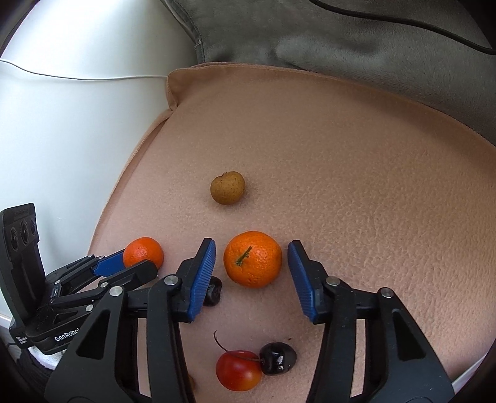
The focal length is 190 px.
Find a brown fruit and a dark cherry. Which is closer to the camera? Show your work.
Brown fruit: pixel (228, 188), depth ≈ 13.8 cm
Dark cherry: pixel (277, 358), depth ≈ 8.3 cm
Depths: 8.3 < 13.8
Closer: dark cherry
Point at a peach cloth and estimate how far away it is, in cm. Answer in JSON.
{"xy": [372, 186], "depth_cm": 11.2}
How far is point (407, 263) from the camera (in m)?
0.08
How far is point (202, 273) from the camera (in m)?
0.09
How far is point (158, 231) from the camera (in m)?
0.17
